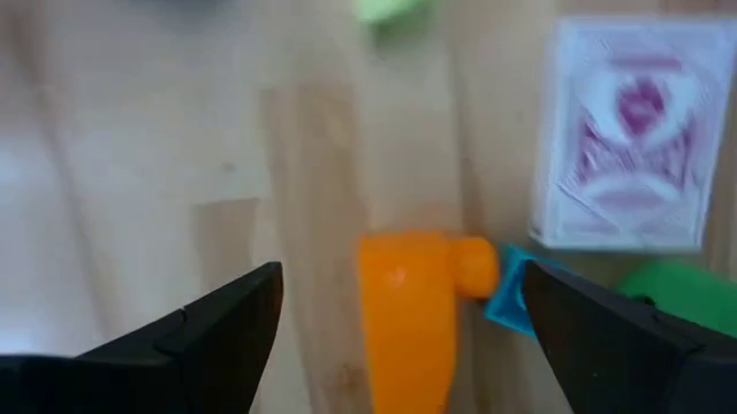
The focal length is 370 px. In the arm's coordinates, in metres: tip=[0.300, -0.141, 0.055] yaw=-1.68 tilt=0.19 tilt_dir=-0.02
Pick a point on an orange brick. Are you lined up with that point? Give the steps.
Orange brick: at (410, 311)
Spot straight below the gripper: (398, 239)
Offset right in the picture ~ 0.005 m
Offset up in the picture ~ -0.028 m
Picture right, in the arm's axes = (cos(yaw), sin(yaw)) = (cos(-1.68), sin(-1.68)) = (-0.109, -0.994)
Picture up, in the arm's axes = (-sin(yaw), cos(yaw)) = (0.994, -0.109)
Move = offset right * picture right + offset up * picture up = 0.005 * (-0.109, -0.994) + (-0.028) * (0.994, -0.109) = (-0.028, -0.002) m
Target = tip + move = (0.300, -0.141) + (-0.028, -0.002) = (0.272, -0.143) m
Length of the move = sqrt((-0.028)**2 + (-0.002)**2) = 0.028 m
Lined up (within 0.02 m)? 0.028 >= 0.02, so no
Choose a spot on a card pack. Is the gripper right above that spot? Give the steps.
Card pack: at (628, 145)
Spot straight below the gripper: (398, 239)
Offset right in the picture ~ 0.092 m
Offset up in the picture ~ 0.038 m
Picture right, in the arm's axes = (cos(yaw), sin(yaw)) = (cos(-1.68), sin(-1.68)) = (-0.109, -0.994)
Picture up, in the arm's axes = (-sin(yaw), cos(yaw)) = (0.994, -0.109)
Move = offset right * picture right + offset up * picture up = 0.092 * (-0.109, -0.994) + 0.038 * (0.994, -0.109) = (0.028, -0.096) m
Target = tip + move = (0.300, -0.141) + (0.028, -0.096) = (0.328, -0.237) m
Length of the move = sqrt(0.028**2 + (-0.096)**2) = 0.100 m
Lined up (within 0.02 m)? 0.100 >= 0.02, so no
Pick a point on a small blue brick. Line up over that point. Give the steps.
Small blue brick: at (506, 292)
Spot straight below the gripper: (398, 239)
Offset right in the picture ~ 0.046 m
Offset up in the picture ~ -0.023 m
Picture right, in the arm's axes = (cos(yaw), sin(yaw)) = (cos(-1.68), sin(-1.68)) = (-0.109, -0.994)
Picture up, in the arm's axes = (-sin(yaw), cos(yaw)) = (0.994, -0.109)
Move = offset right * picture right + offset up * picture up = 0.046 * (-0.109, -0.994) + (-0.023) * (0.994, -0.109) = (-0.028, -0.043) m
Target = tip + move = (0.300, -0.141) + (-0.028, -0.043) = (0.272, -0.184) m
Length of the move = sqrt((-0.028)**2 + (-0.043)**2) = 0.051 m
Lined up to begin with (within 0.02 m)? 0.051 >= 0.02, so no
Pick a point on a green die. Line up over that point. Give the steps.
Green die: at (679, 292)
Spot straight below the gripper: (398, 239)
Offset right in the picture ~ 0.108 m
Offset up in the picture ~ -0.018 m
Picture right, in the arm's axes = (cos(yaw), sin(yaw)) = (cos(-1.68), sin(-1.68)) = (-0.109, -0.994)
Picture up, in the arm's axes = (-sin(yaw), cos(yaw)) = (0.994, -0.109)
Move = offset right * picture right + offset up * picture up = 0.108 * (-0.109, -0.994) + (-0.018) * (0.994, -0.109) = (-0.030, -0.105) m
Target = tip + move = (0.300, -0.141) + (-0.030, -0.105) = (0.270, -0.246) m
Length of the move = sqrt((-0.030)**2 + (-0.105)**2) = 0.109 m
Lined up to begin with (within 0.02 m)? 0.109 >= 0.02, so no
